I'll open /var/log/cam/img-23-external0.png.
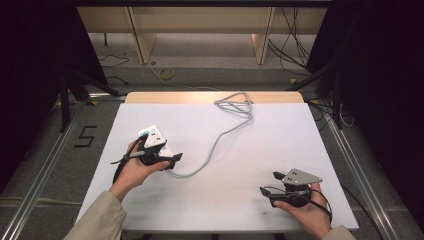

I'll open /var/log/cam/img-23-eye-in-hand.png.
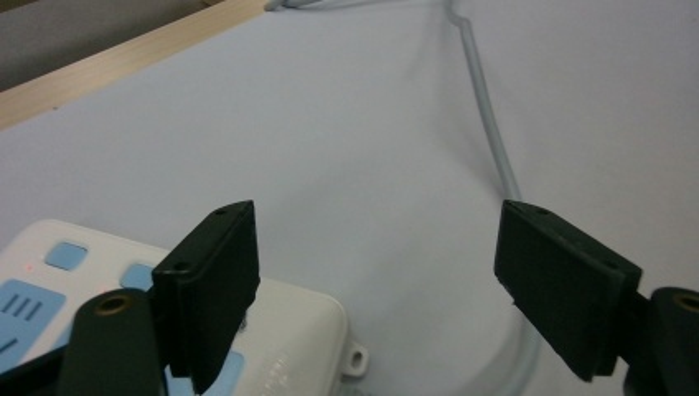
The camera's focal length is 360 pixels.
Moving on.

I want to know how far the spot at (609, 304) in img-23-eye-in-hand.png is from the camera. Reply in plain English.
The spot at (609, 304) in img-23-eye-in-hand.png sits about 6.6 centimetres away.
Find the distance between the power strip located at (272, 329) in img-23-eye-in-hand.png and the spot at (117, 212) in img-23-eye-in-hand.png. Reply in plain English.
That's roughly 14.0 centimetres.
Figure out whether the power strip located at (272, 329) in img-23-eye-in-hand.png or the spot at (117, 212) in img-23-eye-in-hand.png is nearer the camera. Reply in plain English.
Pretty sure it's the power strip located at (272, 329) in img-23-eye-in-hand.png.
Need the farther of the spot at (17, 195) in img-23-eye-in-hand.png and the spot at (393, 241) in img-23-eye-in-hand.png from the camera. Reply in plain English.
The spot at (17, 195) in img-23-eye-in-hand.png lies farther out.
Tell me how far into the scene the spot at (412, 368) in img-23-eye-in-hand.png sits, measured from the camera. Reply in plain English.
It's about 15.9 centimetres away.
